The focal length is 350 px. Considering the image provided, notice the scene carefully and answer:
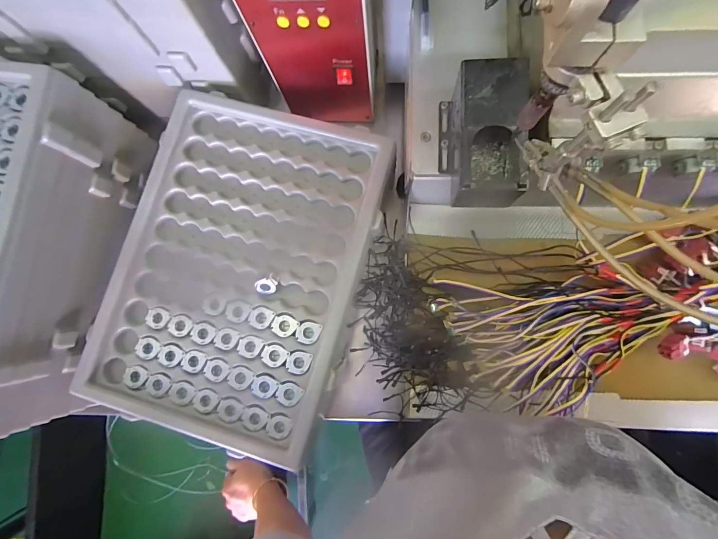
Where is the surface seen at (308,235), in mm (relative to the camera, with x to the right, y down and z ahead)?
(-62, -43, 436)

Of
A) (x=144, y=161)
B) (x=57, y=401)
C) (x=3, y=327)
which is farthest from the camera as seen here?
(x=144, y=161)

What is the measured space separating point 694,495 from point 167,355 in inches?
19.02

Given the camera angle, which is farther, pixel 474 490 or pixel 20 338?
pixel 20 338

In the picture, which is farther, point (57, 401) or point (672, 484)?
point (57, 401)

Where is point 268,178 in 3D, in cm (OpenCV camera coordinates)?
(-11.3, -11.4, 43.6)

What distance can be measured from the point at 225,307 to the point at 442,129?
318mm

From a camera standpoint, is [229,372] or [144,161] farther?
[144,161]

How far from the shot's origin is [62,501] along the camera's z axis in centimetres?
72.3

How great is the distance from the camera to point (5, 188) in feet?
1.22

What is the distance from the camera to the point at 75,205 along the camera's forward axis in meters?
0.43

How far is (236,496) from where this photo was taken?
0.58m

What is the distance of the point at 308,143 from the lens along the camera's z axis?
44.3 centimetres

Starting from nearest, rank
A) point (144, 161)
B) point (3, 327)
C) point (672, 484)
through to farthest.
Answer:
point (672, 484) < point (3, 327) < point (144, 161)

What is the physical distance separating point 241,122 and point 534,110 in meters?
0.37

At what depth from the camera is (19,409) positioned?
1.275 ft

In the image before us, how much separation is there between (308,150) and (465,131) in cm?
22.4

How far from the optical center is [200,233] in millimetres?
440

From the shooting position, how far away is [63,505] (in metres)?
0.73

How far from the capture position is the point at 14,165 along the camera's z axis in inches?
14.63

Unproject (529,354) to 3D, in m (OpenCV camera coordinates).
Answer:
(0.202, 0.101, 0.414)

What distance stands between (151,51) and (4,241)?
0.26 metres

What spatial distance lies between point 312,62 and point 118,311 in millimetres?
377
